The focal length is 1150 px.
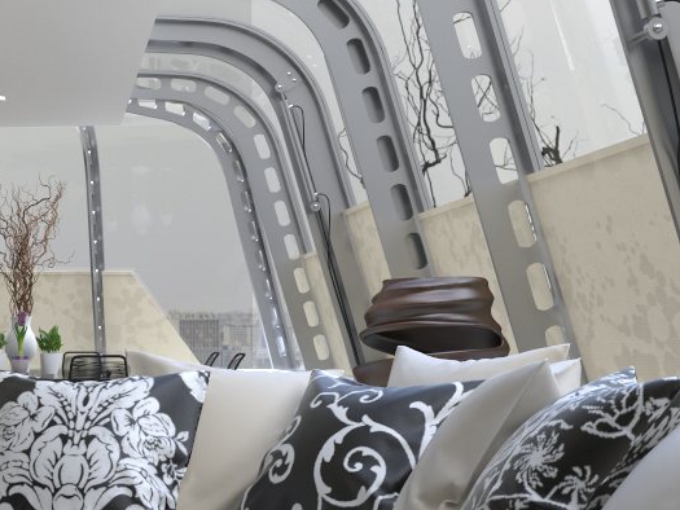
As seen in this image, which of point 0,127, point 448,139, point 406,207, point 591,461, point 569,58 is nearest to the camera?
point 591,461

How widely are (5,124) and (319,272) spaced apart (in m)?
3.08

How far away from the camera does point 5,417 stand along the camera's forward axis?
2.69 m

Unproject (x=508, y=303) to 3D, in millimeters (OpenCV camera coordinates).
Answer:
(751, 219, 5235)

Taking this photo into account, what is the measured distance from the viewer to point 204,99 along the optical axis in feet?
31.7

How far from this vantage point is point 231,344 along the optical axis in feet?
38.2

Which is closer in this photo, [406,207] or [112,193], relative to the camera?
[406,207]

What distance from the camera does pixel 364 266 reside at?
8.06 metres

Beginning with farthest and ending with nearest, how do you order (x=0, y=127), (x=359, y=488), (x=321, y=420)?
(x=0, y=127), (x=321, y=420), (x=359, y=488)

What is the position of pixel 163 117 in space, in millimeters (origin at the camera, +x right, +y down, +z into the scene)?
(-1606, -1257, 10404)

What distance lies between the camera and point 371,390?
268cm

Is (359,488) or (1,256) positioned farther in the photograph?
(1,256)

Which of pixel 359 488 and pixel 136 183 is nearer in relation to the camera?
pixel 359 488

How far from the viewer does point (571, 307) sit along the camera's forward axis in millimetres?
5192

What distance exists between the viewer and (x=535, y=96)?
16.8 ft

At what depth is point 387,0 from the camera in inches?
250

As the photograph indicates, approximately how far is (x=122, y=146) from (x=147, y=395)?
871cm

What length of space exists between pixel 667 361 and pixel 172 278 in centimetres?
755

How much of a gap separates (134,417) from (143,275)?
8949 mm

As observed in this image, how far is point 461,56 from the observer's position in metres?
5.27

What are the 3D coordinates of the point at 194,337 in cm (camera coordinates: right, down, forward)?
(-148, 84, 1163)

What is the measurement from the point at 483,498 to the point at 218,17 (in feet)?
21.5

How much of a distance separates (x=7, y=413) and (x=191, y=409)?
1.46 ft
